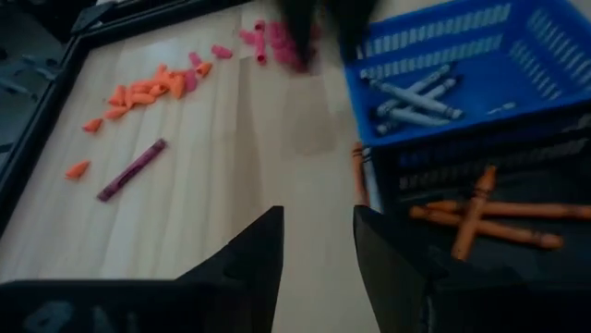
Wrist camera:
### For a viewer looking at a mirror reflection of this photo, which item sits on the left-hand side, the silvery grey crayon at column 413, row 98 or the brownish-orange crayon at column 550, row 241?
The brownish-orange crayon.

### For an observer opposite the camera and looking at it, does the magenta crayon at column 114, row 188 appear to the left of the brownish-orange crayon at column 550, row 241?
No.

### Sweeping your eyes left to right across the picture, which one do you see second, the silvery grey crayon at column 413, row 98 or the magenta crayon at column 114, row 188?
The silvery grey crayon.

